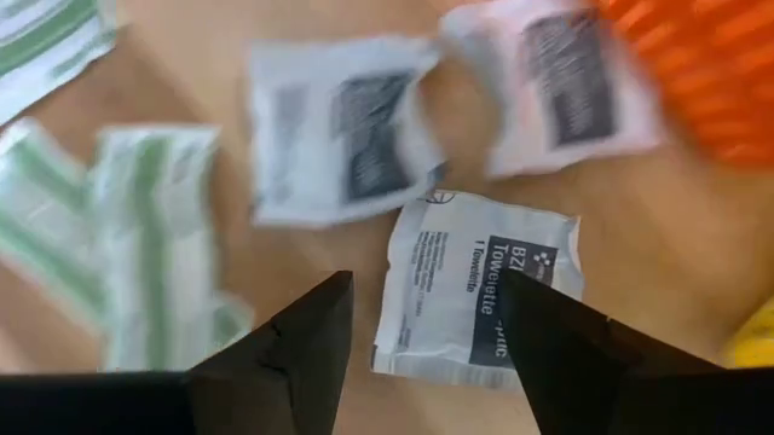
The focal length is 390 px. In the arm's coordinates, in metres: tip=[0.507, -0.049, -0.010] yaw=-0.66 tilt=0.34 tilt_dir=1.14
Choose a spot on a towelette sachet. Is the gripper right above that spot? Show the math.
Towelette sachet: pixel (478, 290)
Spot straight below the gripper: (431, 283)
Offset right in the image ≈ 0.011 m
Offset up in the image ≈ 0.000 m
Image right, in the arm's axes = (cos(yaw), sin(yaw)) = (cos(-0.66), sin(-0.66)) = (0.790, -0.613)
Image up, in the arm's axes = (-sin(yaw), cos(yaw)) = (0.613, 0.790)
Move = offset right × image right + offset up × image up = 0.011 × (0.790, -0.613) + 0.000 × (0.613, 0.790) = (0.009, -0.007) m
Goal = tip + move = (0.507, -0.049) + (0.009, -0.007) = (0.516, -0.056) m
Length of the move = √(0.009² + (-0.007)²) = 0.011 m
Lined up (within 0.02 m)? 0.011 < 0.02, so yes
